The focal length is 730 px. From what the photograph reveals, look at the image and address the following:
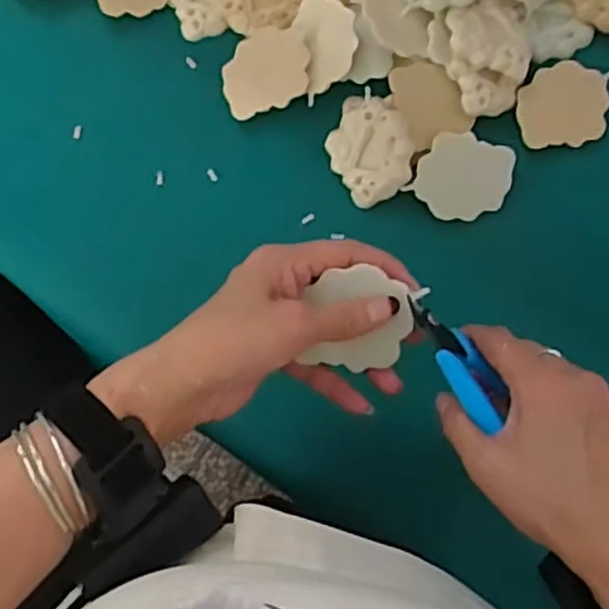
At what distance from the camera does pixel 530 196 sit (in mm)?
497

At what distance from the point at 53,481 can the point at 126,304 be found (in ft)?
0.70

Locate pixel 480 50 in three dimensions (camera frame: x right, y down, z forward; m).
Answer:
(0.116, -0.167, 0.479)

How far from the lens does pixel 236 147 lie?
49.9 cm

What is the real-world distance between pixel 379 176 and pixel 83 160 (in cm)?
21.0

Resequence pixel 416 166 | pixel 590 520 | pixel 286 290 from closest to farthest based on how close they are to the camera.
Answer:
pixel 590 520
pixel 286 290
pixel 416 166

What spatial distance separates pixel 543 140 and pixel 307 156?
15.9 centimetres

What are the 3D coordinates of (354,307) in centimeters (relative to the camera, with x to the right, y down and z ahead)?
(2.5, 0.1, 37.0)

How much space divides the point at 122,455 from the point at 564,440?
19.5 centimetres

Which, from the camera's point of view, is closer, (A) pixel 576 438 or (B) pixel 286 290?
(A) pixel 576 438

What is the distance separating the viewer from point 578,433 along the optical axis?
334 millimetres

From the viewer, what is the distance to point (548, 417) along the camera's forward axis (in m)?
0.34

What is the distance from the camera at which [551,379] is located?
1.148 feet

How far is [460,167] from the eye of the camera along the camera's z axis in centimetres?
48.4

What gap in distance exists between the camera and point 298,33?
0.49 metres

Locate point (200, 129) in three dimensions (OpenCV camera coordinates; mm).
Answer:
(-73, -121, 502)

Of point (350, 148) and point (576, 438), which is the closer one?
point (576, 438)

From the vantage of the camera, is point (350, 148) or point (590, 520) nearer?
point (590, 520)

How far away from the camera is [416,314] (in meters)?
0.38

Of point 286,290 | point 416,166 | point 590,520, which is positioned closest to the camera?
point 590,520

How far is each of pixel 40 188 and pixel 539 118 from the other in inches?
13.79

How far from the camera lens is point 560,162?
0.50 metres

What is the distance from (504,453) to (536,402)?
28 millimetres
